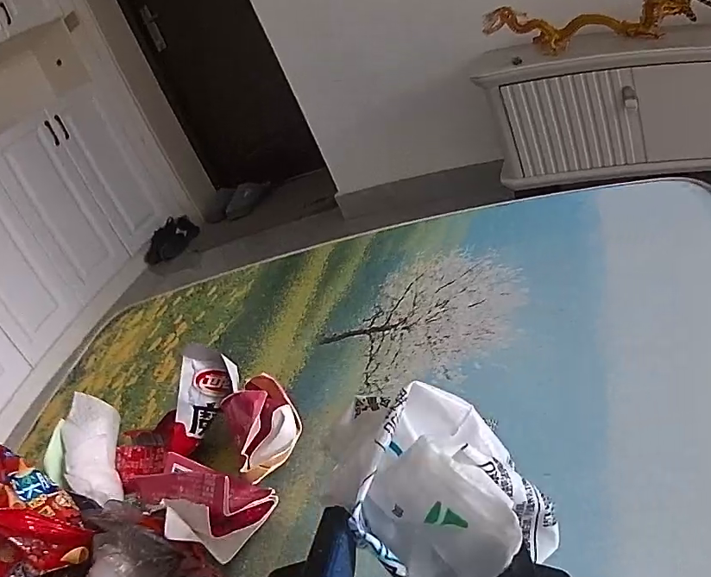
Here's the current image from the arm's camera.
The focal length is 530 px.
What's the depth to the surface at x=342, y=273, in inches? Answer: 15.3 inches
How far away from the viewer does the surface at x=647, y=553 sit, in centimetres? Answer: 14.0 centimetres
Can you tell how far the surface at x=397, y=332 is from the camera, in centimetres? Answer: 30.2 centimetres
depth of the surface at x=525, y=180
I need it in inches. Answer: 46.9 inches
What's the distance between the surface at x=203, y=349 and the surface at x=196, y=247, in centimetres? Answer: 216.6 centimetres
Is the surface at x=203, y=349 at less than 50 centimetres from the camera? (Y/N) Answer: Y
